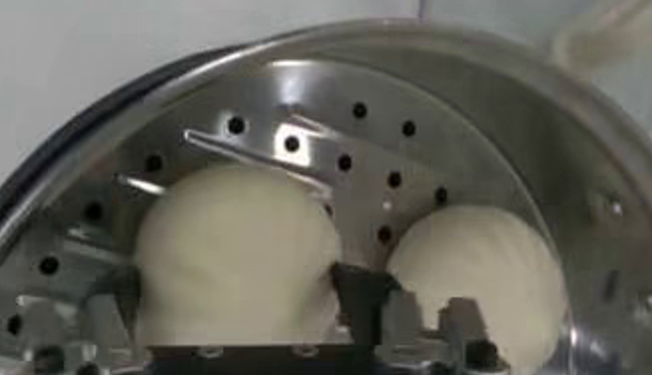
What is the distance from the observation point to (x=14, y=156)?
0.343 meters

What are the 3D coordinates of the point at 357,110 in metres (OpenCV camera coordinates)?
(0.012, -0.032, 0.279)

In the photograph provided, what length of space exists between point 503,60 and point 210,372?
132mm

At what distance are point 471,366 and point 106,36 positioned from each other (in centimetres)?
28.4

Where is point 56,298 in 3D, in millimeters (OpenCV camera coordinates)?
(-96, 40, 227)

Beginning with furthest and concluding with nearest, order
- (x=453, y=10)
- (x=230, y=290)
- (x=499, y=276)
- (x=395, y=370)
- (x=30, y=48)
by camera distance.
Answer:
(x=453, y=10) > (x=30, y=48) > (x=499, y=276) > (x=230, y=290) > (x=395, y=370)

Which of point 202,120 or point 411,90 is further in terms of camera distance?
point 411,90

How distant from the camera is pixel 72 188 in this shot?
222 millimetres

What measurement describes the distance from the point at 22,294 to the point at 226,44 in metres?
0.219

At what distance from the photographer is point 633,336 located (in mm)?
305

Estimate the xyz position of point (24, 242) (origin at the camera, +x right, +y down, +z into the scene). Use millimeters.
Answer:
(-104, 20, 217)

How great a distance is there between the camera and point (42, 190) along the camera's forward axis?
0.607 ft

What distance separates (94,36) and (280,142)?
16.5 cm

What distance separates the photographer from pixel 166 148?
23.7 centimetres

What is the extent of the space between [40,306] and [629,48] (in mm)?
417

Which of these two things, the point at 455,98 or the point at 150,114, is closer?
the point at 150,114

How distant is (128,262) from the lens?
0.233m

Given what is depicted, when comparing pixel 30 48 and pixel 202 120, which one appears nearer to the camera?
pixel 202 120

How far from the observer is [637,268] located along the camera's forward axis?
11.36 inches

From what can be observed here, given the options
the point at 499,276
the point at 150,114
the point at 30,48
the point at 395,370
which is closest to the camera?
the point at 395,370

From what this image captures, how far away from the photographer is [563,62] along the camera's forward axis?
50.2cm

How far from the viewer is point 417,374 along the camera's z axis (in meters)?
0.159

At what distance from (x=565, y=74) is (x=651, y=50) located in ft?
1.242
